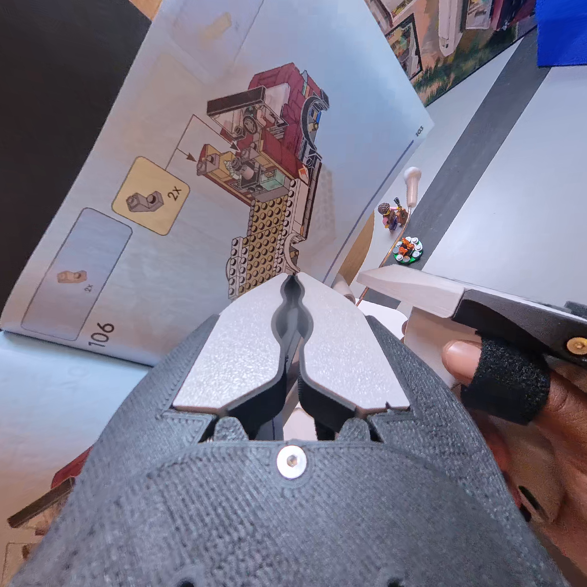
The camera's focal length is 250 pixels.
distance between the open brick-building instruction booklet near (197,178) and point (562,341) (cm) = 15
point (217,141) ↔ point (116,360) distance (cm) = 10
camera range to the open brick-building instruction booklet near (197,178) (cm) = 10
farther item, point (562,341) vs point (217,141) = point (217,141)
